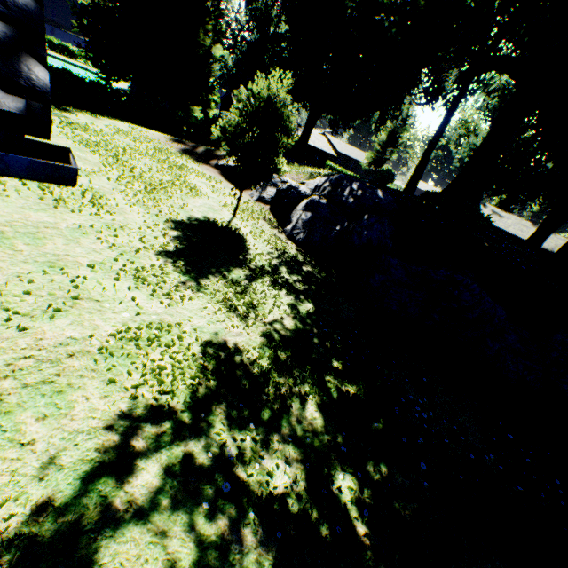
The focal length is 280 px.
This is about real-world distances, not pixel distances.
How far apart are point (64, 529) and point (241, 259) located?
23.3 ft

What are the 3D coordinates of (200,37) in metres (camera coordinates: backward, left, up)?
(-30.27, 8.94, 26.25)

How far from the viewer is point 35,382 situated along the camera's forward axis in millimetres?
3500

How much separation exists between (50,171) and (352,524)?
484 centimetres

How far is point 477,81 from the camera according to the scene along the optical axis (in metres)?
25.4

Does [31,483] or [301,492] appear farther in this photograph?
[301,492]

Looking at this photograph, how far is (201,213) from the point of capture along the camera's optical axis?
427 inches

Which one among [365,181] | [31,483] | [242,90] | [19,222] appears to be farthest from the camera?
[365,181]

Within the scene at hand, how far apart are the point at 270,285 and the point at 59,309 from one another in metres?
4.92

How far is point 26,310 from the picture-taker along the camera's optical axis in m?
4.23

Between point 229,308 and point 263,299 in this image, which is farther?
point 263,299

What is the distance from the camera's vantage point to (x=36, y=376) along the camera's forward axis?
3.56m

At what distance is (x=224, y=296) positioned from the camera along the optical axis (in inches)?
270

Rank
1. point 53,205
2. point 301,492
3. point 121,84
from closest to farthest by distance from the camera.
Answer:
point 301,492 → point 53,205 → point 121,84

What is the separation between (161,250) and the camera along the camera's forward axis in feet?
24.6

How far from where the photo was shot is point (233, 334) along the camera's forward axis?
5914 millimetres

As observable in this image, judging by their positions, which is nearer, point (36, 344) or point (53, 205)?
point (36, 344)

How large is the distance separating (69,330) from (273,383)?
3296mm

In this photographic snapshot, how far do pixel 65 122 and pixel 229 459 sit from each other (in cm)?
1688

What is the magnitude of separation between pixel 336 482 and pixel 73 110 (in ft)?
71.5

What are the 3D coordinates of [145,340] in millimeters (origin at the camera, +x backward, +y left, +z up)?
(-4535, 2218, -900)

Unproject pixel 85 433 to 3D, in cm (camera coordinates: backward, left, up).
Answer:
(-316, 221, -166)

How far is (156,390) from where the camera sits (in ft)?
13.0
